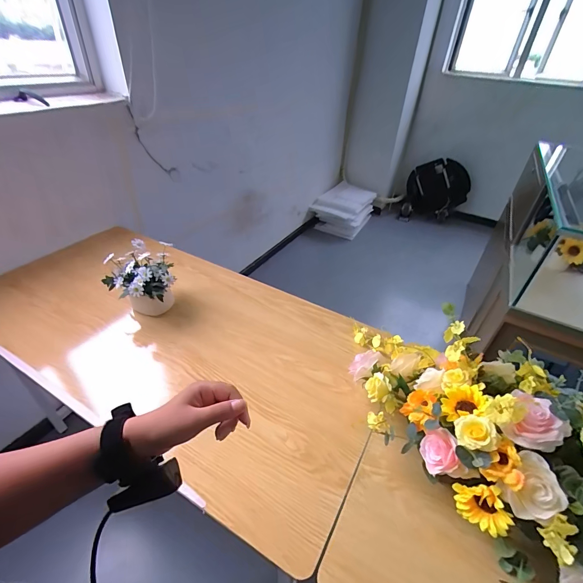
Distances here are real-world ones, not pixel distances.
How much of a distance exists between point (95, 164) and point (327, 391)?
1.095 metres

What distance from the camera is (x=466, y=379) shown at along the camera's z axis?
0.592 m

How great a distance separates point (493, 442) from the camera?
48.4 centimetres

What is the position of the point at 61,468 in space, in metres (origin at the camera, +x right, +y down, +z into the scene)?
(-0.222, 0.171, 0.317)

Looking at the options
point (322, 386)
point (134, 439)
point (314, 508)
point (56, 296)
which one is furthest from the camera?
point (56, 296)

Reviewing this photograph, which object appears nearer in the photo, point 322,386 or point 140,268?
point 322,386

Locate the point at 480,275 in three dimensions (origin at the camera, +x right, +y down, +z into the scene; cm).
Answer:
(128.2, -10.9, 223.2)

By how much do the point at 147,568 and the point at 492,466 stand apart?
3.632ft

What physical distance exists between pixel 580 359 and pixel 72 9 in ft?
6.752

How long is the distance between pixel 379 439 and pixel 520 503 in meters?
0.241

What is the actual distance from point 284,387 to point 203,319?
31.8 cm

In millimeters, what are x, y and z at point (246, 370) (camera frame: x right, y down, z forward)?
(-111, 192, 802)

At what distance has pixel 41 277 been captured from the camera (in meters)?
0.993

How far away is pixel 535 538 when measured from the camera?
52.3 centimetres

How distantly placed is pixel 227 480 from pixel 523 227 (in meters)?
1.553

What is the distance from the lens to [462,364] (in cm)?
61.3

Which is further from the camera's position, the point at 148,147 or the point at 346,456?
the point at 148,147

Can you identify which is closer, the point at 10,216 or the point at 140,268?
the point at 140,268

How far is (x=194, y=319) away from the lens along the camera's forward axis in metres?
0.920

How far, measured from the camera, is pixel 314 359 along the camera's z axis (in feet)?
2.751

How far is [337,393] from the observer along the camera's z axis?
0.755 meters

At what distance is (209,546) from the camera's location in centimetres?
105.4

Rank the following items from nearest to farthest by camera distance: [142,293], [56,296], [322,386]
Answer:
[322,386]
[142,293]
[56,296]
